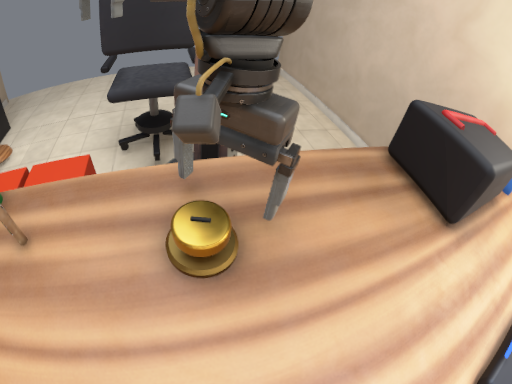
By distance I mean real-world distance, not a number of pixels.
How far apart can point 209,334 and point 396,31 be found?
2.30m

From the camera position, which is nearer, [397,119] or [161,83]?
[161,83]

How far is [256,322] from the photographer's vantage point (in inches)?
8.23

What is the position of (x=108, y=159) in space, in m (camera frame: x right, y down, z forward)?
(-1.122, -0.247, 1.610)

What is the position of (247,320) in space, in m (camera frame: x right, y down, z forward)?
(-0.008, 0.122, 0.209)

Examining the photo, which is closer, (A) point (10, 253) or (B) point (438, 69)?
(A) point (10, 253)

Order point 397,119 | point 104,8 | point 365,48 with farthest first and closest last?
point 365,48 → point 397,119 → point 104,8

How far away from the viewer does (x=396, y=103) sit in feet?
5.62

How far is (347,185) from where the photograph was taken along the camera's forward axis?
0.37m

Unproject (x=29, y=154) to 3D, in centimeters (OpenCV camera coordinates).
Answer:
(-204.2, -33.8, 150.6)

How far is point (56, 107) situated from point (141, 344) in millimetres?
3177

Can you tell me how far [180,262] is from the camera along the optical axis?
23.0cm

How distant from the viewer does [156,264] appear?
9.21 inches

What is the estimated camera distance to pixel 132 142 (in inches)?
70.35

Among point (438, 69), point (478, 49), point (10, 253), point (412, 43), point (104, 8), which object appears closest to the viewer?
point (10, 253)

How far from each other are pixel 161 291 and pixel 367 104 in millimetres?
2336

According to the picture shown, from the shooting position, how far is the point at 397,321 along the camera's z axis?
219mm

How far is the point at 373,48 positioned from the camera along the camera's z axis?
5.821 feet

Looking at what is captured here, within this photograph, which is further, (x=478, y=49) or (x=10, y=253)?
(x=478, y=49)

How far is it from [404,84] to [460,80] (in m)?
0.52

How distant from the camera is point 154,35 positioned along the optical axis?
1.03m

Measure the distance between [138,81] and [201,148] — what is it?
0.70 metres

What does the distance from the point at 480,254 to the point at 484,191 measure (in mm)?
128
